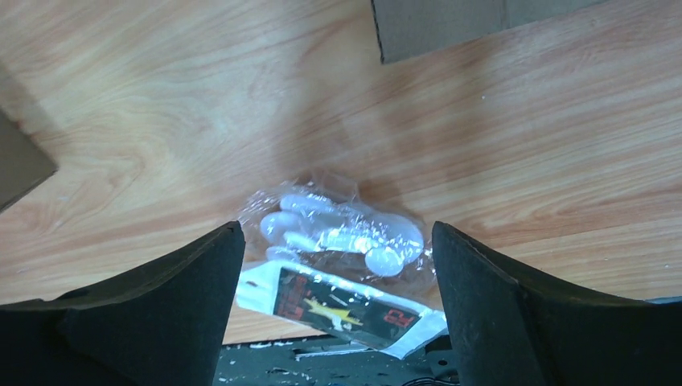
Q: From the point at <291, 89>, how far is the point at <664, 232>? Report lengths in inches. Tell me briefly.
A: It's about 7.2 inches.
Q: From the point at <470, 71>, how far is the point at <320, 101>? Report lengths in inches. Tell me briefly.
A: It's about 2.4 inches.
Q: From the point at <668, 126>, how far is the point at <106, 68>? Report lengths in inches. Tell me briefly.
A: It's about 9.4 inches.
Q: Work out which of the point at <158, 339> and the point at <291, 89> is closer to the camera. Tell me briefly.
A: The point at <158, 339> is in front.
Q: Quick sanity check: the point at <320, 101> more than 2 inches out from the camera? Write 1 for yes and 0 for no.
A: 1
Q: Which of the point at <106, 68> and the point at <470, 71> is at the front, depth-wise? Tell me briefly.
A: The point at <470, 71>.
